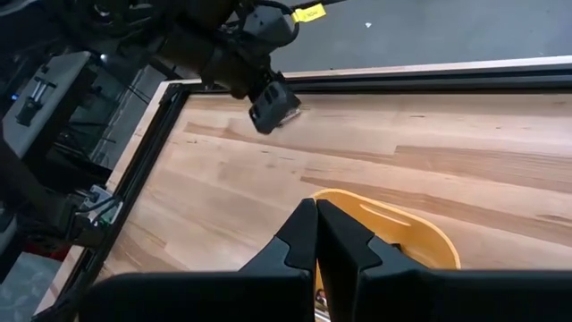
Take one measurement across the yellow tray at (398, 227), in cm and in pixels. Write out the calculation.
Actual span ≈ 11.2 cm
Opposite edges: (337, 189), (460, 264)
Span in the image = √((460 - 337)² + (264 - 189)²) = 144 px
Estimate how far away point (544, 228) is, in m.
0.240
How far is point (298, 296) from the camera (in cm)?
3.4
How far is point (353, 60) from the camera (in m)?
1.634
